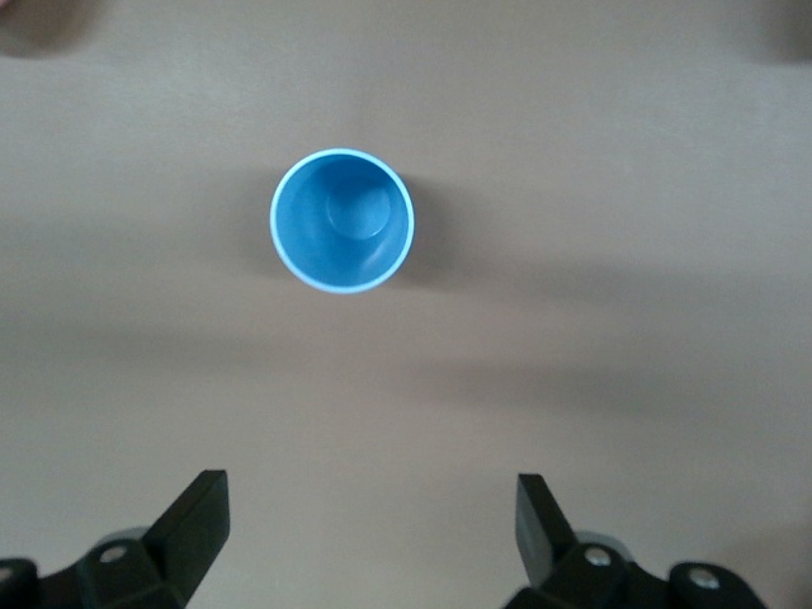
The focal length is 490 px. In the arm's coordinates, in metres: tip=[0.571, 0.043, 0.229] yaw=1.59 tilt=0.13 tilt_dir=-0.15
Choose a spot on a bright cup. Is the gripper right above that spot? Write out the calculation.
Bright cup: at (343, 215)
Going straight down, the gripper lands at: (399, 308)
Offset right in the image: about -0.041 m
Offset up in the image: about 0.075 m
Image right, in the arm's axes = (cos(yaw), sin(yaw)) = (cos(1.59), sin(1.59)) = (-0.019, 1.000)
Image up, in the arm's axes = (-sin(yaw), cos(yaw)) = (-1.000, -0.019)
Move = offset right * image right + offset up * image up = -0.041 * (-0.019, 1.000) + 0.075 * (-1.000, -0.019) = (-0.074, -0.042) m
Target = tip + move = (0.571, 0.043) + (-0.074, -0.042) = (0.497, 0.001) m
Length of the move = sqrt((-0.074)^2 + (-0.042)^2) = 0.085 m
Lined up (within 0.02 m)? 0.085 >= 0.02, so no
